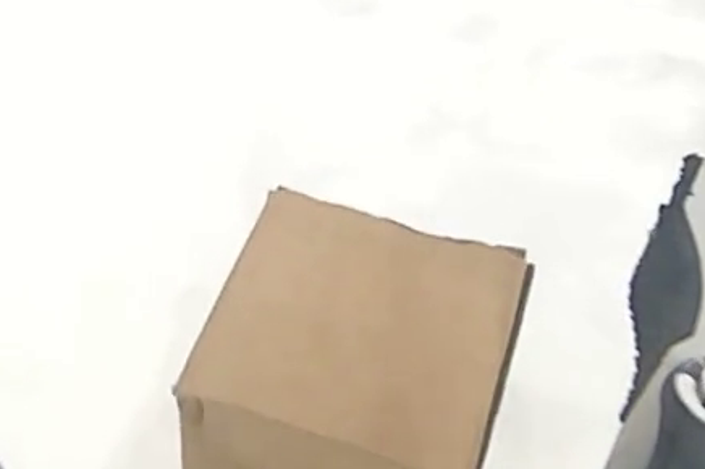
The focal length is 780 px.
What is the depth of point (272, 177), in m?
0.38
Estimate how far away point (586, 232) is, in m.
0.36
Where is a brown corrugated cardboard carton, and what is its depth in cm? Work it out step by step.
Position in the image: (337, 392)
Opposite edges: (187, 363), (487, 443)
Span in the image = sqrt((487 - 187)**2 + (443 - 363)**2) = 310 px
Physical span ~ 7.3 cm
Distance = focal length * physical span / span in the image = 780 * 7.3 / 310 = 18.4 cm
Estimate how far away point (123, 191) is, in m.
0.36
